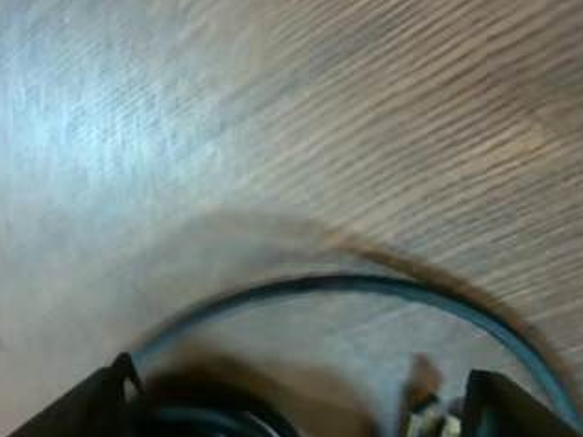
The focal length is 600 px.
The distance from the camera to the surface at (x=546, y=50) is 140 mm.
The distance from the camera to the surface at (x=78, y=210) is 197 mm.
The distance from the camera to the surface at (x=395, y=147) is 160 mm.
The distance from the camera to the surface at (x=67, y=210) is 198 mm.
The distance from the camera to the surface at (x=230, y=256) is 189 mm.
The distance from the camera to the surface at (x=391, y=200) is 167 mm.
